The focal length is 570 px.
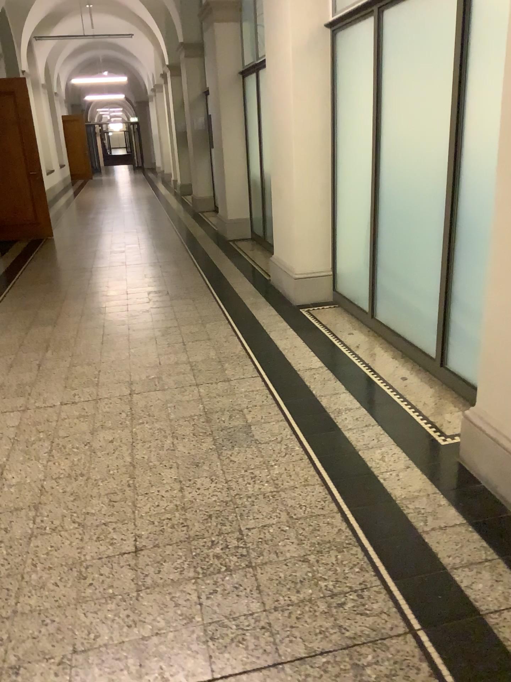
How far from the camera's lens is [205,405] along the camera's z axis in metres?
3.23

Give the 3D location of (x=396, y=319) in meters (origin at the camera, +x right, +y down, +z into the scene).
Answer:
(0.98, -0.13, 3.95)

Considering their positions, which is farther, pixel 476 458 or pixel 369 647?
pixel 476 458

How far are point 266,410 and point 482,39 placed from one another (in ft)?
6.88

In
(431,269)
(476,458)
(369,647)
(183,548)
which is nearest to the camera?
(369,647)

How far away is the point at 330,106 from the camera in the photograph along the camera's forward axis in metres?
4.60

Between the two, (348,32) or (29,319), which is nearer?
(348,32)

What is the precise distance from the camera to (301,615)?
5.89 ft

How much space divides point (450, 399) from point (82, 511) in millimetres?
1963

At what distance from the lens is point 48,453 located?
2826 millimetres

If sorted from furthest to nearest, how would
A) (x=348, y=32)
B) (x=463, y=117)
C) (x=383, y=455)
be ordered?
(x=348, y=32), (x=463, y=117), (x=383, y=455)

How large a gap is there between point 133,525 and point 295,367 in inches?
66.5

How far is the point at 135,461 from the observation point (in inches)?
106

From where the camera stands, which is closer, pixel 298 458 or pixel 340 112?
pixel 298 458

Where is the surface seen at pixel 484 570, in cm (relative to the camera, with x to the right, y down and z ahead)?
(78, 79, 193)

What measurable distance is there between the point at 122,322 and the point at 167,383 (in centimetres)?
135

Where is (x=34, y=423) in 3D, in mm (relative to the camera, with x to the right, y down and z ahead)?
(-1230, 468, 3137)

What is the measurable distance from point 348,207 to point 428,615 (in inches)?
139

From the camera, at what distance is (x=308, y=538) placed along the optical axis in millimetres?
2141

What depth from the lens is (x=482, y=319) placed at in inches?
92.5

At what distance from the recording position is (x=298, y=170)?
186 inches

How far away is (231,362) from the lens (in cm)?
381

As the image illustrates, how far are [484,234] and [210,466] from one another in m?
1.65
